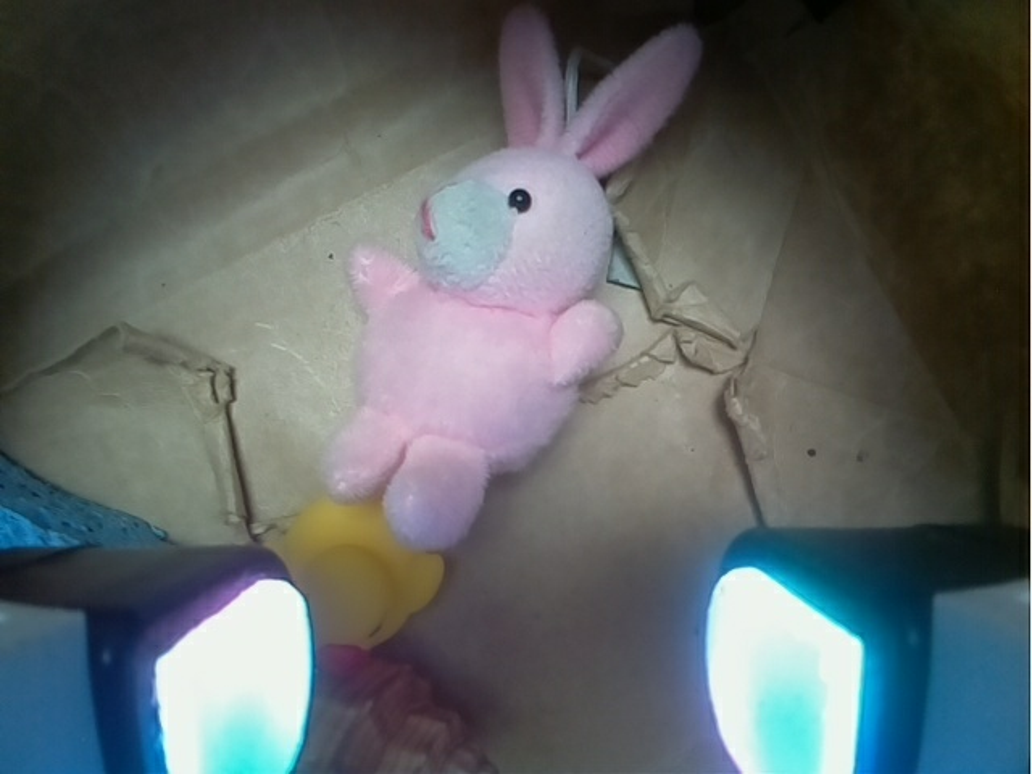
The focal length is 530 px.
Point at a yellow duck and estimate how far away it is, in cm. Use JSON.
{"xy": [370, 566], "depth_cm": 10.0}
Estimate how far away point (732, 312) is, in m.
0.123
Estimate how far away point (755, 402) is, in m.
0.123
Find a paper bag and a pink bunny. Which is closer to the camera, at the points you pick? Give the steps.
Paper bag: pixel (645, 532), depth ~ 12.1 cm
Pink bunny: pixel (484, 337), depth ~ 9.5 cm
Compare the depths: 9.5 < 12.1
Closer to the camera: pink bunny
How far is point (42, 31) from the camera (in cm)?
8.2
